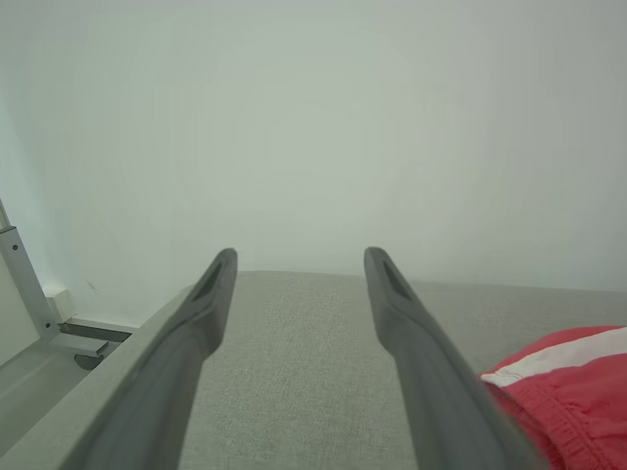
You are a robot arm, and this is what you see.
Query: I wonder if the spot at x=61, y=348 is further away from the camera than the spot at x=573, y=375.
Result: yes
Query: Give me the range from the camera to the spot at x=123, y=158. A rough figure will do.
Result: 68cm
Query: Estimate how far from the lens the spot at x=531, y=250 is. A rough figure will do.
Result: 57cm
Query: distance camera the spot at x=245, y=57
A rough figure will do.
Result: 56cm
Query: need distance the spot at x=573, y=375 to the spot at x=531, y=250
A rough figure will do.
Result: 43cm
